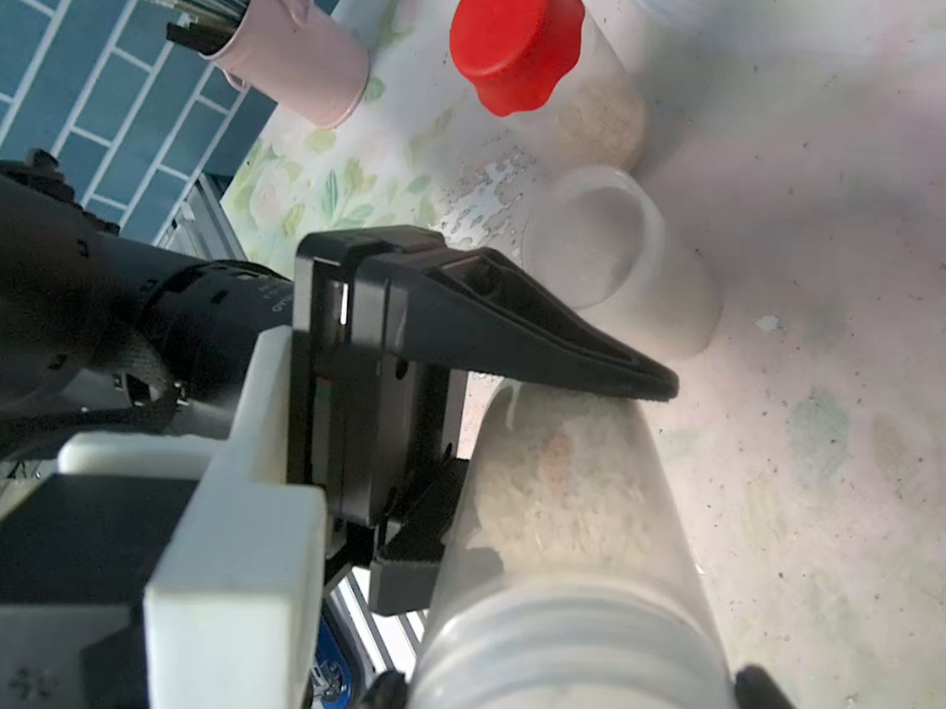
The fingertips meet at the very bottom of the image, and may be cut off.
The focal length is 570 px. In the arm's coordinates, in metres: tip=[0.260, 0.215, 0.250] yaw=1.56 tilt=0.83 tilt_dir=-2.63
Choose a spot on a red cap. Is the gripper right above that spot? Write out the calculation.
Red cap: pixel (516, 38)
Going straight down, the gripper lands at: (560, 694)
Gap right in the image ~ -0.085 m
Gap up in the image ~ 0.241 m
Image right, in the arm's axes = (cos(yaw), sin(yaw)) = (cos(1.56), sin(1.56)) = (0.011, 1.000)
Image up, in the arm's axes = (-sin(yaw), cos(yaw)) = (-1.000, 0.011)
Move = gap right * image right + gap up * image up = -0.085 * (0.011, 1.000) + 0.241 * (-1.000, 0.011) = (-0.242, -0.082) m
New position = tip + move = (0.260, 0.215) + (-0.242, -0.082) = (0.018, 0.133) m
Length of the move = sqrt((-0.242)**2 + (-0.082)**2) = 0.256 m
Lined up (within 0.02 m)? 0.256 >= 0.02, so no
